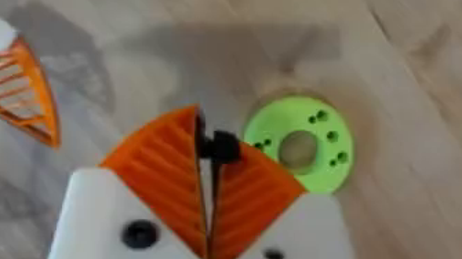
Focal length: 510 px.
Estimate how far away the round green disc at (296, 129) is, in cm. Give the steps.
Actual size ~ 8.7 cm
Opposite edges: (265, 105), (349, 171)
Size in pixels = sqrt((349 - 265)**2 + (171 - 105)**2) = 107 px
Distance from the camera = focal length * actual size / size in pixels = 510 * 8.7 / 107 = 41.5 cm
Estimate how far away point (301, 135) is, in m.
0.416
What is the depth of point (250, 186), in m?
0.138
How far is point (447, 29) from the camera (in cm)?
41.5
